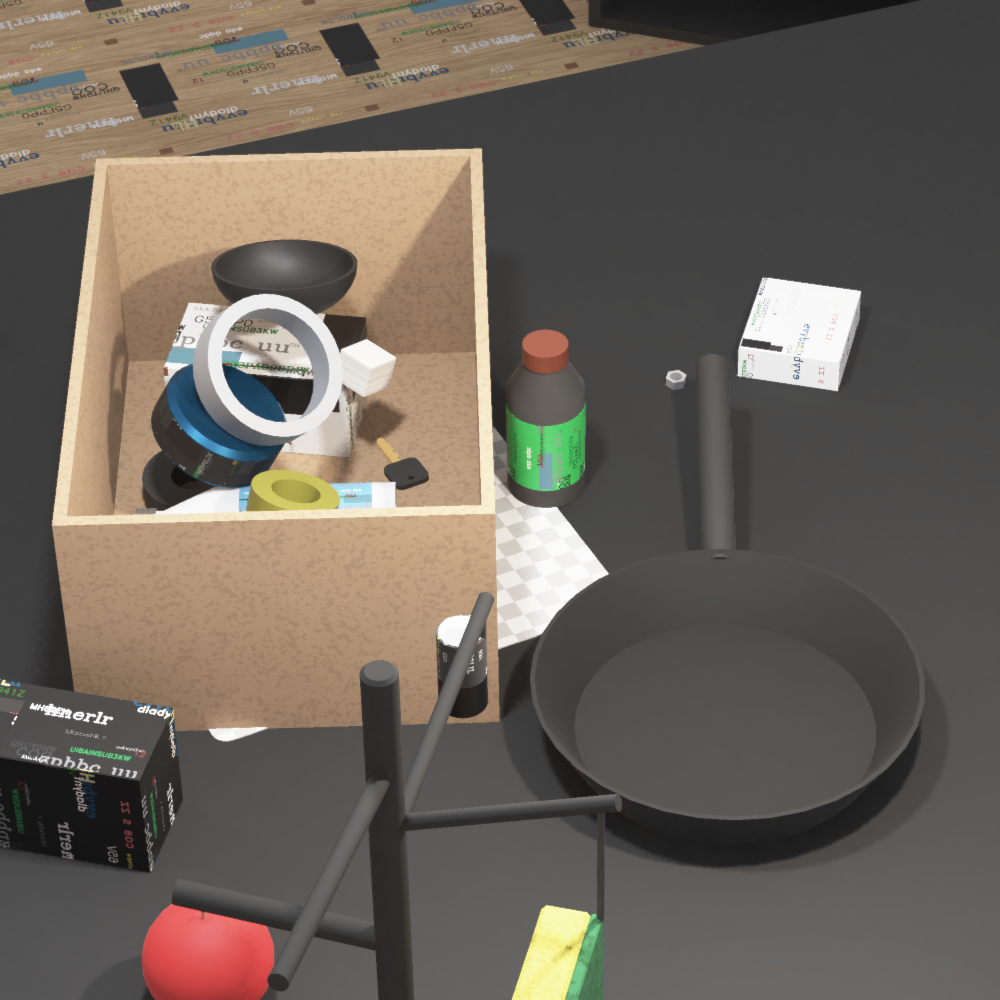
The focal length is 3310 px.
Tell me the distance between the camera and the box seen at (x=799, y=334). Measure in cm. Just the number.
230
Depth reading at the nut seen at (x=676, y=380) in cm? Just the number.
230
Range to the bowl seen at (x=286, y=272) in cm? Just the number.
223
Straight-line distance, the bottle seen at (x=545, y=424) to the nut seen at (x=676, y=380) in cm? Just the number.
17
